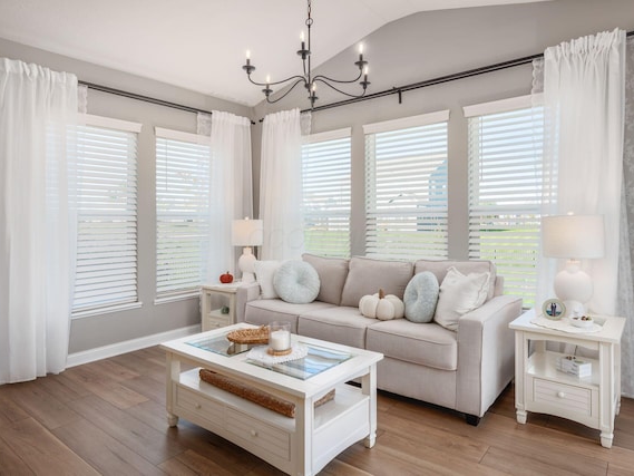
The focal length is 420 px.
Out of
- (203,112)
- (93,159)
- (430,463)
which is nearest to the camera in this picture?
(430,463)

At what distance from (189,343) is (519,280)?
2516 mm

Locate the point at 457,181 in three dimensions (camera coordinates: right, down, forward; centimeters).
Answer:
(120, -49, 359)

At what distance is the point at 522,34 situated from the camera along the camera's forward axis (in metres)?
3.27

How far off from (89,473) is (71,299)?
5.88 feet

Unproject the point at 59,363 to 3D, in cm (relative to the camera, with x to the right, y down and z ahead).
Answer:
(-208, 102, 339)

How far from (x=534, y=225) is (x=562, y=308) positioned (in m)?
0.82

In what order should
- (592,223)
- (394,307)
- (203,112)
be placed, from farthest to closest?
1. (203,112)
2. (394,307)
3. (592,223)

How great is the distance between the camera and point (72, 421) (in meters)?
2.59

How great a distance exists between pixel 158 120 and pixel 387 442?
3.58m

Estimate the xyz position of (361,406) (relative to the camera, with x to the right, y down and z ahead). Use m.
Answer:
(0.24, 0.90, 2.23)

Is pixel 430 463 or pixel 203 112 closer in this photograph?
pixel 430 463

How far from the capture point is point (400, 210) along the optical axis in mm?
3956

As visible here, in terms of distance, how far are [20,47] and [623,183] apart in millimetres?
4558

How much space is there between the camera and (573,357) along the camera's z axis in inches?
105

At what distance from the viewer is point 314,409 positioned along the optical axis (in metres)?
2.20

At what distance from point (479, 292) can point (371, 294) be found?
3.02ft

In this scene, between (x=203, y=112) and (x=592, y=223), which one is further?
(x=203, y=112)

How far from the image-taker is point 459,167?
141 inches

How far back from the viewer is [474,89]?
3504 mm

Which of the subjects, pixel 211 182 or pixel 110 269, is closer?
pixel 110 269

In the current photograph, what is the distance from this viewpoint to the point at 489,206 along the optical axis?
3445 mm

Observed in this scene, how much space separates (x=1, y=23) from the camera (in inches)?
120
